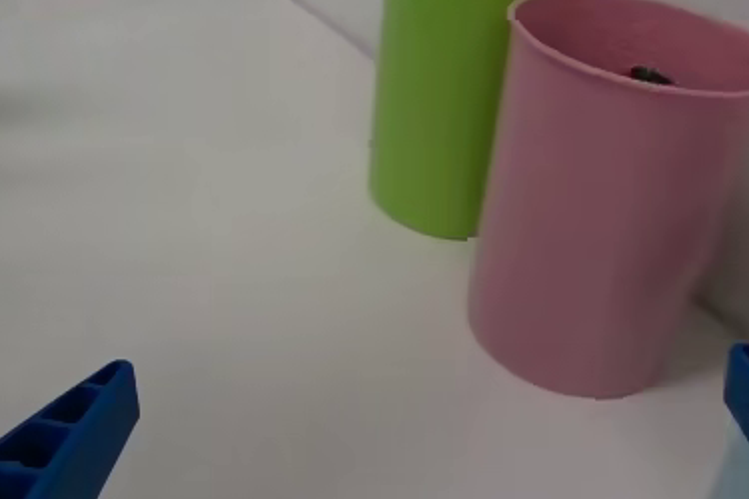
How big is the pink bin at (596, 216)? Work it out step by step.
Physical size ≈ 26.6 cm
Opposite edges: (594, 397), (650, 1)
Apparent size = √((650 − 594)² + (397 − 1)²) = 400 px
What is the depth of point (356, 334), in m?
0.53
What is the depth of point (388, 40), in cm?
60.4
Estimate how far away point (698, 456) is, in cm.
47.5
